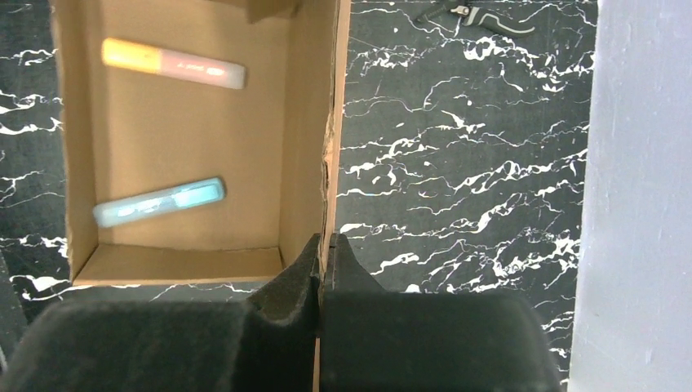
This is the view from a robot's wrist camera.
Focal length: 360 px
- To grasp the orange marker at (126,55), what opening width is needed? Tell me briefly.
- About 2.4 centimetres, judging by the image.
